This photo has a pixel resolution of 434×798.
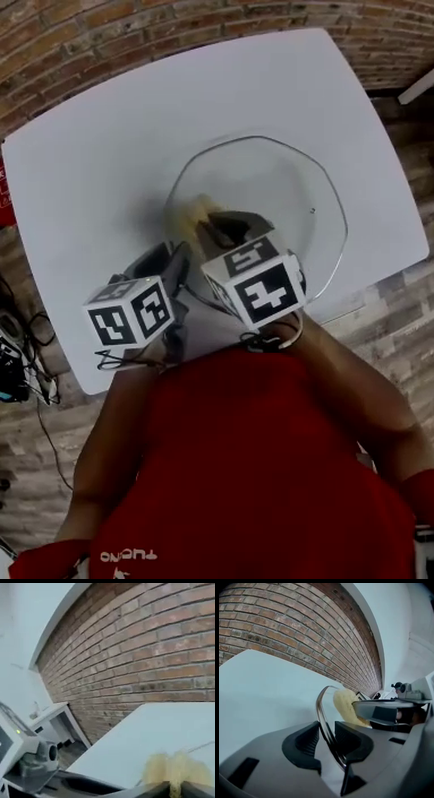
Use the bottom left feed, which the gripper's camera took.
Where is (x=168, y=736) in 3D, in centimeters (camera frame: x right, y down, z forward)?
(14.9, 11.7, 28.9)

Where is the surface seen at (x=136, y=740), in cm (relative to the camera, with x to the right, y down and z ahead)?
(7.2, 13.8, 34.0)

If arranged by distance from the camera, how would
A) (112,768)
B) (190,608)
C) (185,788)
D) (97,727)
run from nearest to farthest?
(185,788), (112,768), (190,608), (97,727)

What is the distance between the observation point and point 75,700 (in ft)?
4.945

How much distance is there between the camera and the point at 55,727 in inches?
99.03

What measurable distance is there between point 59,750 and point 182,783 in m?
2.928

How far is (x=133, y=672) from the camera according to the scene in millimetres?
729

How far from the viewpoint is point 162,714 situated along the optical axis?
0.408 m

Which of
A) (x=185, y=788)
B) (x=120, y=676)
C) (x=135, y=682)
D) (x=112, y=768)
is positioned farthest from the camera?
(x=120, y=676)

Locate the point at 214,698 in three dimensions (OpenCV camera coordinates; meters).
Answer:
(0.432, 0.017, 0.407)

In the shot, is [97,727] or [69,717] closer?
[97,727]

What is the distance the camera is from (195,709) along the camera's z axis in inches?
13.63

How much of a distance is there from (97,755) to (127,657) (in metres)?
0.530

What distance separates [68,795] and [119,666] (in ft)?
2.439

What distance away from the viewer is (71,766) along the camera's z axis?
36.8 cm

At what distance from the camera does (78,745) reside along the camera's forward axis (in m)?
2.378

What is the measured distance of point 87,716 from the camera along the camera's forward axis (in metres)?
1.481

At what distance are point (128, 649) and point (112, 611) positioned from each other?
0.755 ft

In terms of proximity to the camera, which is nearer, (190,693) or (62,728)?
(190,693)

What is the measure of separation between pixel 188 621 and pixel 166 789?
1.810ft

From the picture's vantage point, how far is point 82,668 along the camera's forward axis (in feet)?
3.756

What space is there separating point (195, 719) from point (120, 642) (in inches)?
22.85
